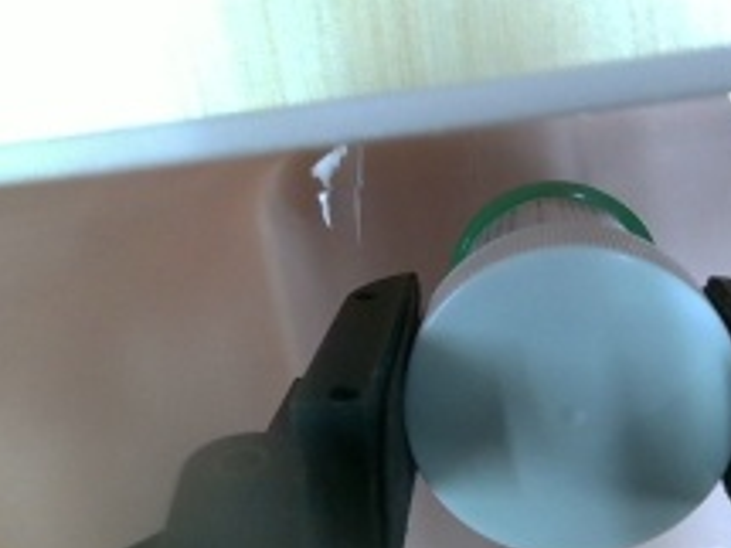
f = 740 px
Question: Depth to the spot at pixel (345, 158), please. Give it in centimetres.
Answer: 18.0 cm, roughly.

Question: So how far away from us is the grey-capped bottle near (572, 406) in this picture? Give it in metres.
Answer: 0.080 m, roughly.

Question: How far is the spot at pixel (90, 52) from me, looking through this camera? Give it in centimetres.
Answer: The spot at pixel (90, 52) sits about 19.2 cm away.

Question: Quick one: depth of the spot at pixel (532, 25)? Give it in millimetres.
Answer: The depth is 162 mm.

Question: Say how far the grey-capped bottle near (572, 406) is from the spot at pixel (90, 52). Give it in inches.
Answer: About 6.2 in.

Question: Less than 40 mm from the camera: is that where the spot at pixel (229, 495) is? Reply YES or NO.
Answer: NO

